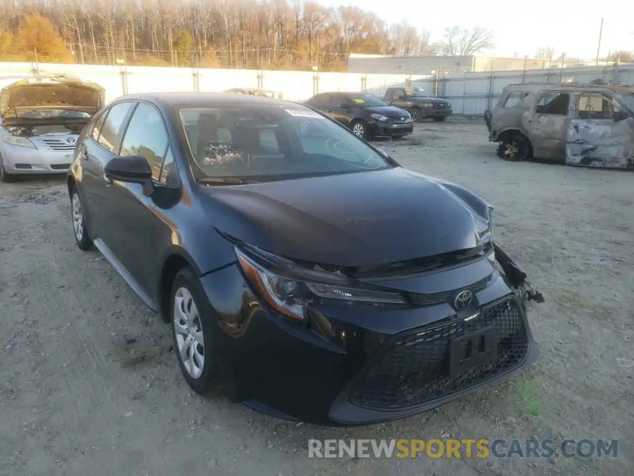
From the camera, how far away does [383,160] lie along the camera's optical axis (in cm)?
382

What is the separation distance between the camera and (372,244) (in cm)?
236

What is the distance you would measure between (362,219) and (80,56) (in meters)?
52.2

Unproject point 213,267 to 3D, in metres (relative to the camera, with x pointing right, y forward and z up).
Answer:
(-0.49, 2.46, -0.14)

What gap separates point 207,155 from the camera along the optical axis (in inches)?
125

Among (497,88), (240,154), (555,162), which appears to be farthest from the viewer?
(497,88)

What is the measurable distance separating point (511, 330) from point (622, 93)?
1043 centimetres

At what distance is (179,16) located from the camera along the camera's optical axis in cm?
6694

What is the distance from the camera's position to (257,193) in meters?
2.83

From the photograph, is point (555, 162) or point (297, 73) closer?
point (555, 162)

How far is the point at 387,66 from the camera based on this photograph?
2032 inches

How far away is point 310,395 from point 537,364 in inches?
65.2

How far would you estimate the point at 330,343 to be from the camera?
2.16 metres

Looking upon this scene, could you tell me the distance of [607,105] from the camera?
1016 centimetres

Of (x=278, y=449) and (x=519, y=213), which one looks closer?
(x=278, y=449)

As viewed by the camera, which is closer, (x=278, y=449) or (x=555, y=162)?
(x=278, y=449)

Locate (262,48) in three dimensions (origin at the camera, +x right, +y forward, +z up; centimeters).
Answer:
(-723, 6812, 2501)

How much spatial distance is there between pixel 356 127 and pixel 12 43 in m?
43.4

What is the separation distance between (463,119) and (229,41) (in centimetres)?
5000

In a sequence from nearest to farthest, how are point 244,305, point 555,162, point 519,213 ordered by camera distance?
point 244,305, point 519,213, point 555,162

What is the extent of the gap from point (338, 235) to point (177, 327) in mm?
1154

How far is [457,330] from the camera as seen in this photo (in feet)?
7.61

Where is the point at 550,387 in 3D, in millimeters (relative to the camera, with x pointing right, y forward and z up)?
(1311, 2902, -843)
